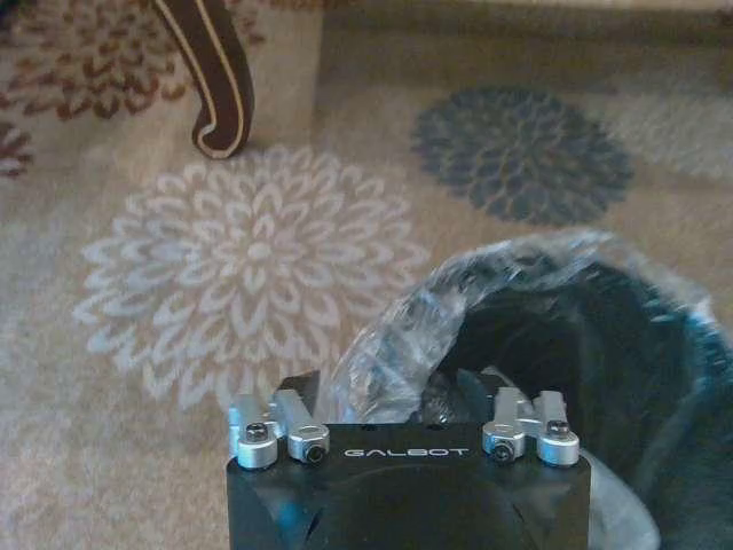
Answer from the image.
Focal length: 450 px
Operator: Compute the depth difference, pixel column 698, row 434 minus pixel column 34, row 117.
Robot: approx. -506 millimetres
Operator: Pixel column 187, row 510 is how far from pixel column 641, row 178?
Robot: approx. 799 millimetres
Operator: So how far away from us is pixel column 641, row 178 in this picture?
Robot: approx. 741 millimetres
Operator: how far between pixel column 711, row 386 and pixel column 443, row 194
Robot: approx. 494 millimetres
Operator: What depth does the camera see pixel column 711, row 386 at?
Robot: approx. 244 millimetres
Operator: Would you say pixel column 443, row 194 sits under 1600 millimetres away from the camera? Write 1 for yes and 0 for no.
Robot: 1
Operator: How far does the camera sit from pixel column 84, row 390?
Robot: approx. 485 millimetres
